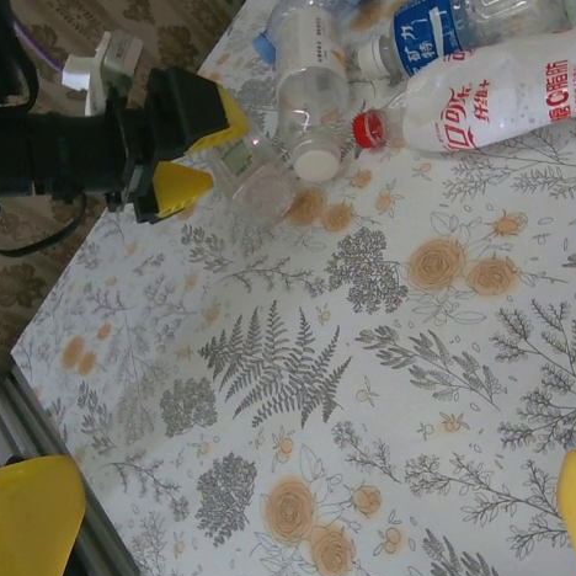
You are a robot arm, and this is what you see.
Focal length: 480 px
Suppose the robot wants the white-labelled bottle @ 496,92 dead centre in its view. Should it rotate the camera left or right?

Right

Would a small leftward shift of the gripper, as seen by the wrist camera, take it away from or toward the white-labelled bottle @ 496,92?

Away from

With the camera's leftward direction counted as positive, is the sideways correction the gripper needs to line up with the blue-labelled bottle @ 430,30 negative or positive?

Negative

